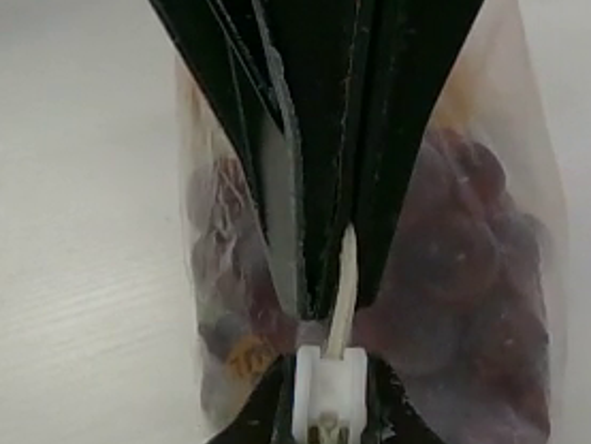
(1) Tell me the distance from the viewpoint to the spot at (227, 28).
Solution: 14.0 centimeters.
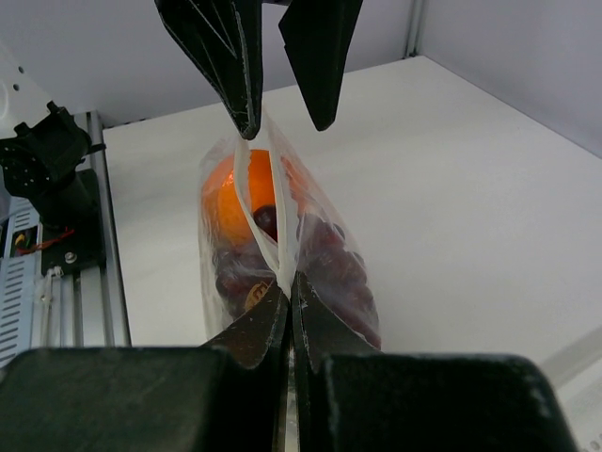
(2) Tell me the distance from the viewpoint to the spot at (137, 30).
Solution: 65.4 centimeters.
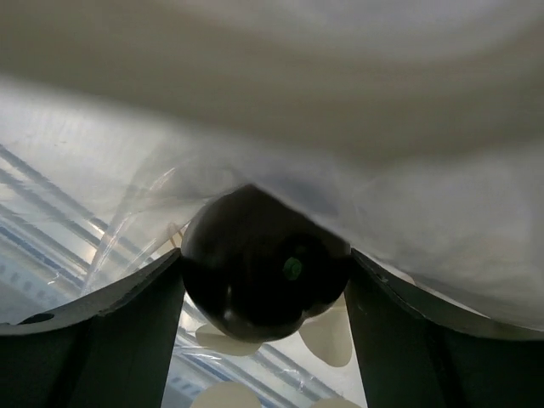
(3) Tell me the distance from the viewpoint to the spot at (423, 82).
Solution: 11.2 centimeters.
